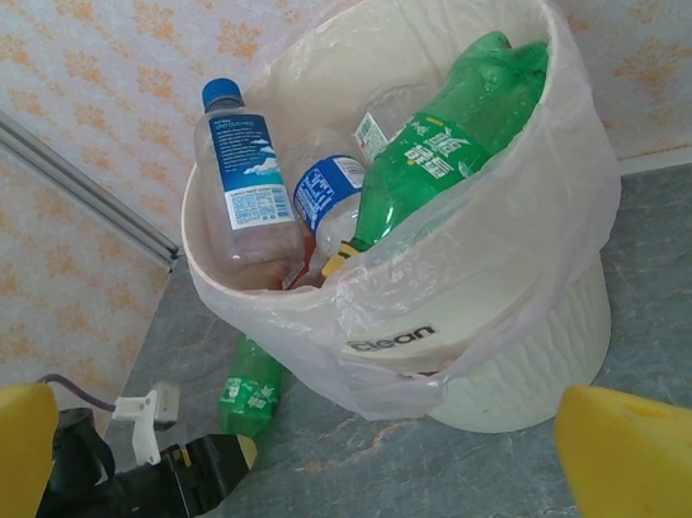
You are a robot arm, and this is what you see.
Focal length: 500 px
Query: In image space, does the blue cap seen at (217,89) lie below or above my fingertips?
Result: above
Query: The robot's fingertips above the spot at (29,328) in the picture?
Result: no
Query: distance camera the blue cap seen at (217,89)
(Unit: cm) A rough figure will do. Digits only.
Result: 38
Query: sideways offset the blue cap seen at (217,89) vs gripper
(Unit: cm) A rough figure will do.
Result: left 7
